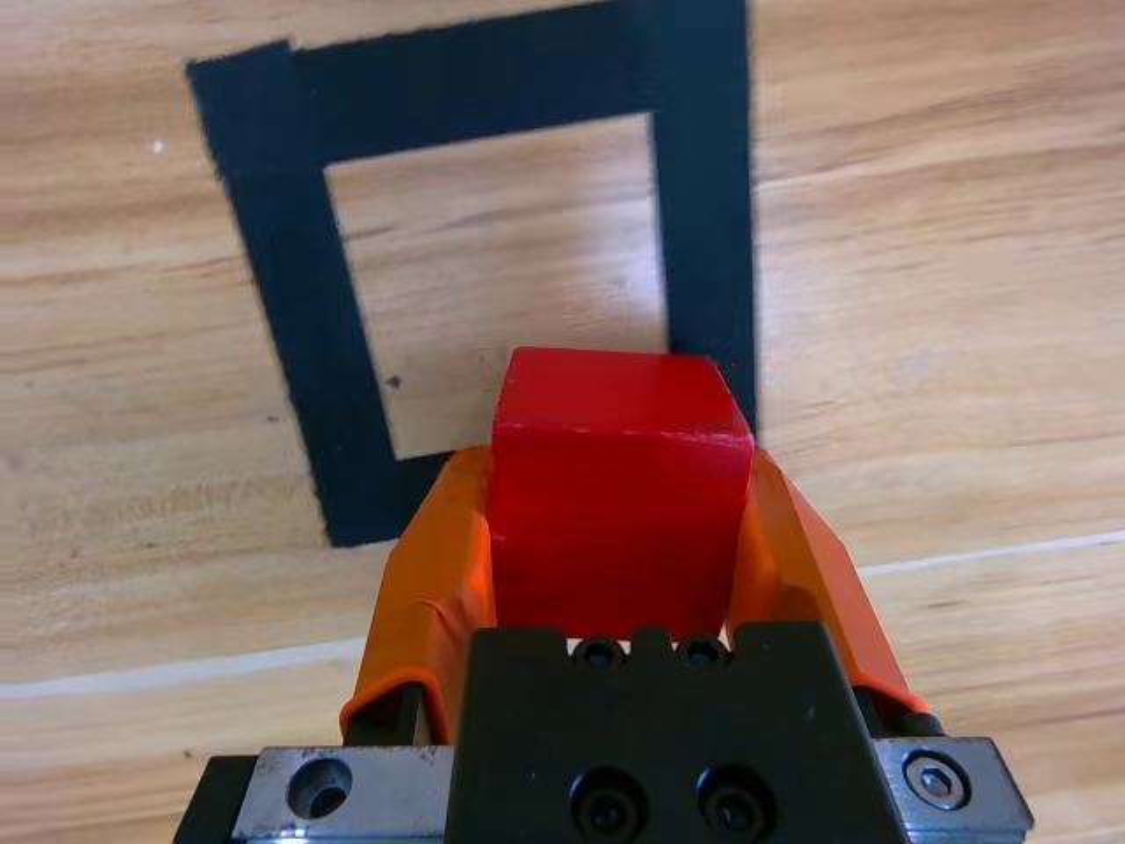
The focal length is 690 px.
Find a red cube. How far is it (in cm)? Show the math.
Pixel: (623, 449)
Edge pixels: (491, 489), (744, 502)
Span in pixels = sqrt((744 - 491)^2 + (502 - 489)^2) = 253 px
Real span: about 4.0 cm
Depth = focal length * real span / span in pixels = 690 * 4.0 / 253 = 10.9 cm
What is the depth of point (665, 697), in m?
0.071
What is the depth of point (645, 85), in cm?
12.9
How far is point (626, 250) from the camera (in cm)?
14.0
